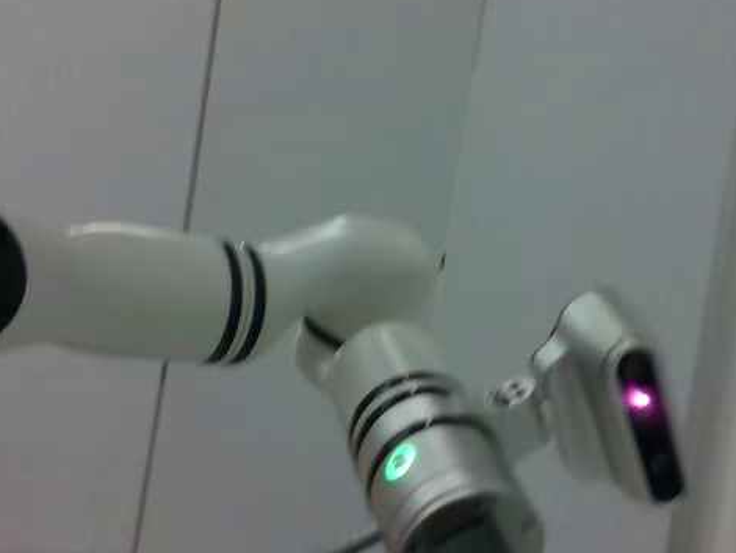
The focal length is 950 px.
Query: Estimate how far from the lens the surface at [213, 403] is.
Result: 155.0 centimeters
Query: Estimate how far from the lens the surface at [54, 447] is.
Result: 156.0 centimeters
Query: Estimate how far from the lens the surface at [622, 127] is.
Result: 132.7 centimeters
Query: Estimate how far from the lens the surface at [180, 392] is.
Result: 155.0 centimeters
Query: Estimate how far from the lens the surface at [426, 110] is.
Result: 147.5 centimeters
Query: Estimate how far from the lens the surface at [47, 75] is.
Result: 147.2 centimeters
